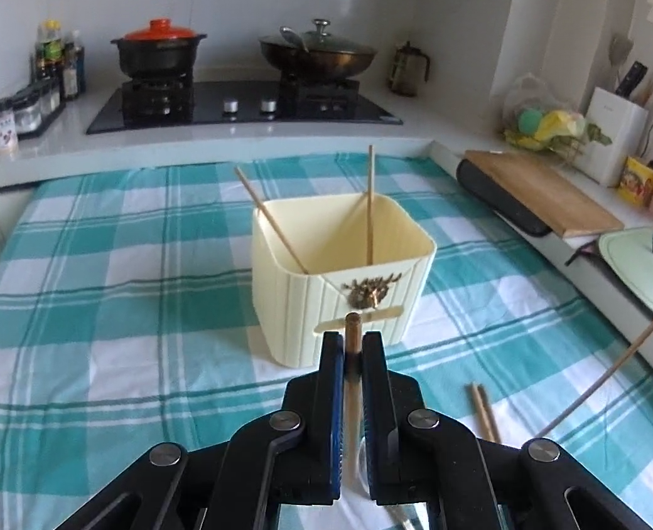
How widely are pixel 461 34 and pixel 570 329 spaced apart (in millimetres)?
934

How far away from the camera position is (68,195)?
580 mm

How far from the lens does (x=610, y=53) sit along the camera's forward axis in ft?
2.432

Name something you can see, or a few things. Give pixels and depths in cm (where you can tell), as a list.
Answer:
- cream ribbed utensil holder [339, 281]: 32.6 cm
- chopstick [351, 331]

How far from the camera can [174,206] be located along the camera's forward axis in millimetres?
590

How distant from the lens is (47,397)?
0.298 metres

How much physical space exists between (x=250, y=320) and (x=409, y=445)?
0.372 metres

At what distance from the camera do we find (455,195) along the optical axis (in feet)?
2.475

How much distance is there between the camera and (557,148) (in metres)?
0.845

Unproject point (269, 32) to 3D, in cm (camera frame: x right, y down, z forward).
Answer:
(-19.4, -74.5, 108.1)

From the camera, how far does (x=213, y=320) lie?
0.419m

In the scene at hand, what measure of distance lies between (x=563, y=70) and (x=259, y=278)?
1.016 m

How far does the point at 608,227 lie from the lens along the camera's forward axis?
57.6cm

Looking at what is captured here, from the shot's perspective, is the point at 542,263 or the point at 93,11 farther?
the point at 93,11

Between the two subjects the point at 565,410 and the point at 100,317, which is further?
the point at 100,317

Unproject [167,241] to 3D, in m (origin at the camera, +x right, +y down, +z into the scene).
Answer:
(-0.226, -0.031, 0.517)

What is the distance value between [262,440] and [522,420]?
379 mm

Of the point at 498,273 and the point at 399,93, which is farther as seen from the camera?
the point at 399,93
